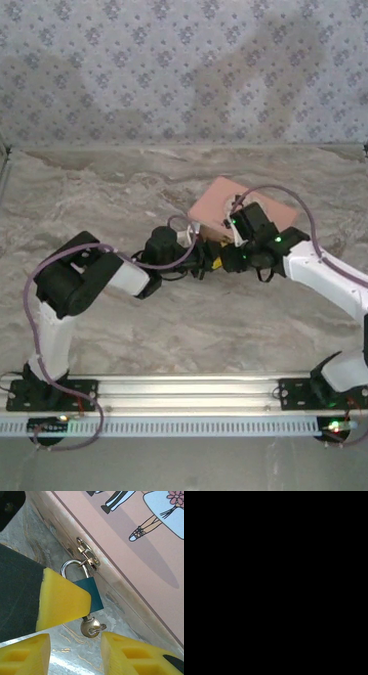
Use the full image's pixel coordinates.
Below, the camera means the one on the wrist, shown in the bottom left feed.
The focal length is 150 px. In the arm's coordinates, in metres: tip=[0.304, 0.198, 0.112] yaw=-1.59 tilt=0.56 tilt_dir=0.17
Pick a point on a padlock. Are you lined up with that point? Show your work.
Padlock: pixel (93, 594)
Going straight down, the gripper lands at: (78, 633)
Gap right in the picture ≈ 0.012 m
Gap up in the picture ≈ 0.028 m
Picture right, in the arm's axes = (cos(yaw), sin(yaw)) = (cos(-1.59), sin(-1.59)) = (-0.019, -1.000)
Picture up, in the arm's axes = (-sin(yaw), cos(yaw)) = (1.000, -0.019)
Move = gap right × picture right + gap up × picture up = 0.012 × (-0.019, -1.000) + 0.028 × (1.000, -0.019) = (0.028, -0.013) m
Goal = tip + move = (0.304, 0.198) + (0.028, -0.013) = (0.332, 0.185) m
Length of the move = √(0.028² + (-0.013)²) = 0.031 m
Lined up (within 0.02 m)? 0.031 ≥ 0.02, so no
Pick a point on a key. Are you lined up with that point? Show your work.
Key: pixel (89, 626)
Going straight down, the gripper lands at: (78, 633)
Gap right in the picture ≈ 0.009 m
Gap up in the picture ≈ 0.005 m
Picture right, in the arm's axes = (cos(yaw), sin(yaw)) = (cos(-1.59), sin(-1.59)) = (-0.019, -1.000)
Picture up, in the arm's axes = (-sin(yaw), cos(yaw)) = (1.000, -0.019)
Move = gap right × picture right + gap up × picture up = 0.009 × (-0.019, -1.000) + 0.005 × (1.000, -0.019) = (0.005, -0.009) m
Goal = tip + move = (0.304, 0.198) + (0.005, -0.009) = (0.309, 0.189) m
Length of the move = √(0.005² + (-0.009)²) = 0.010 m
Lined up (within 0.02 m)? 0.010 < 0.02, so yes
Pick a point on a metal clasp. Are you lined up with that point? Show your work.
Metal clasp: pixel (87, 552)
Going straight down, the gripper lands at: (78, 633)
Gap right in the picture ≈ 0.008 m
Gap up in the picture ≈ 0.059 m
Picture right, in the arm's axes = (cos(yaw), sin(yaw)) = (cos(-1.59), sin(-1.59)) = (-0.019, -1.000)
Picture up, in the arm's axes = (-sin(yaw), cos(yaw)) = (1.000, -0.019)
Move = gap right × picture right + gap up × picture up = 0.008 × (-0.019, -1.000) + 0.059 × (1.000, -0.019) = (0.059, -0.009) m
Goal = tip + move = (0.304, 0.198) + (0.059, -0.009) = (0.363, 0.189) m
Length of the move = √(0.059² + (-0.009)²) = 0.060 m
Lined up (within 0.02 m)? 0.060 ≥ 0.02, so no
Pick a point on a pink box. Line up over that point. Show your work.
Pink box: pixel (150, 567)
Going straight down, the gripper lands at: (78, 633)
Gap right in the picture ≈ 0.051 m
Gap up in the picture ≈ 0.046 m
Picture right, in the arm's axes = (cos(yaw), sin(yaw)) = (cos(-1.59), sin(-1.59)) = (-0.019, -1.000)
Picture up, in the arm's axes = (-sin(yaw), cos(yaw)) = (1.000, -0.019)
Move = gap right × picture right + gap up × picture up = 0.051 × (-0.019, -1.000) + 0.046 × (1.000, -0.019) = (0.045, -0.052) m
Goal = tip + move = (0.304, 0.198) + (0.045, -0.052) = (0.349, 0.146) m
Length of the move = √(0.045² + (-0.052)²) = 0.069 m
Lined up before moving (within 0.02 m)? 0.069 ≥ 0.02, so no
